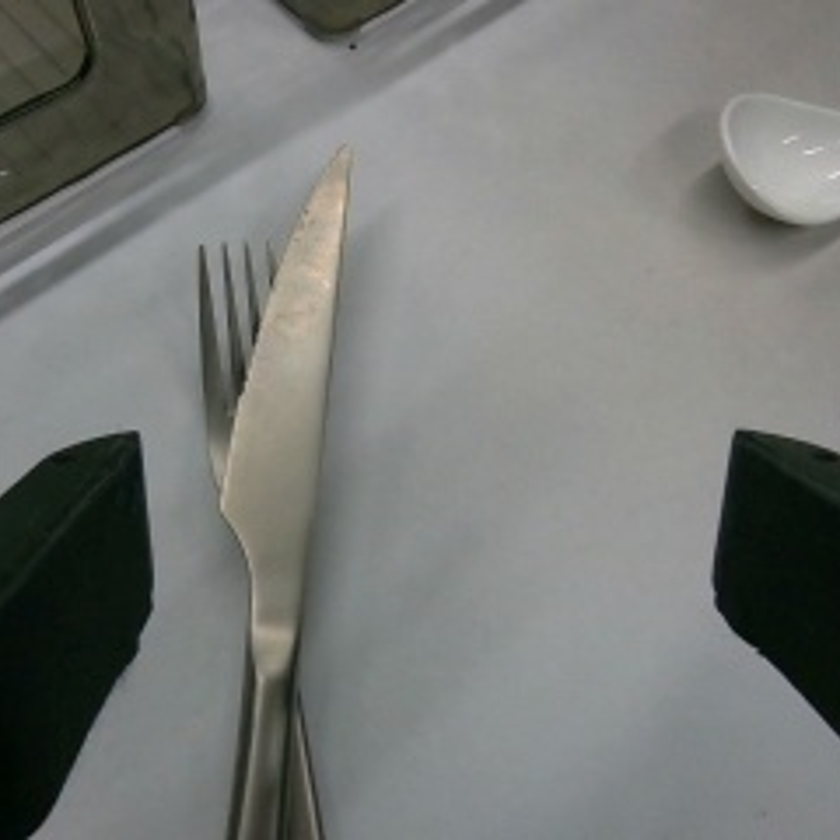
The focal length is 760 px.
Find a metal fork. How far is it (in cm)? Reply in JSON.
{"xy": [222, 379], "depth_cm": 18.8}
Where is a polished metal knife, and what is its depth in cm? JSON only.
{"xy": [267, 498], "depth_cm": 16.4}
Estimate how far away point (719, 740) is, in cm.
16.8
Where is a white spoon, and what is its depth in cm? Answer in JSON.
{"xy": [813, 159], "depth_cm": 22.1}
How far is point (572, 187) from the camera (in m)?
0.23
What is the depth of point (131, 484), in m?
0.09
